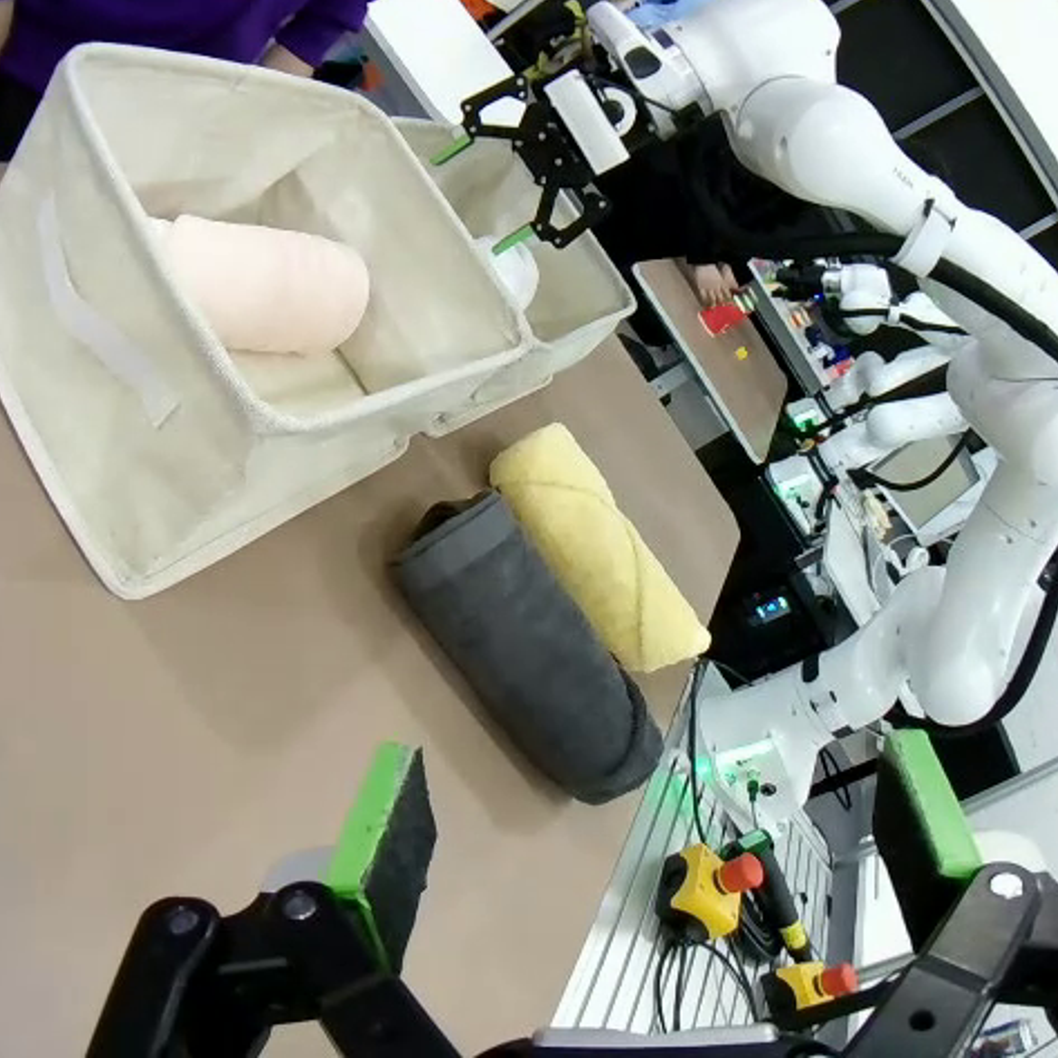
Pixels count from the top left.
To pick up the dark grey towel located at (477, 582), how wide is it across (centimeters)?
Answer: 8.5 centimeters
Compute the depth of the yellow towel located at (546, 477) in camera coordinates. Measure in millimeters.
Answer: 614 millimeters
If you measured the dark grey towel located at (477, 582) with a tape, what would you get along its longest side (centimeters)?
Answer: 21.8 centimeters
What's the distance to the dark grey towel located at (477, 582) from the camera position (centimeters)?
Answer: 46.6 centimeters
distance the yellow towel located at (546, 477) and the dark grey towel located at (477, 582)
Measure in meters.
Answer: 0.165 meters
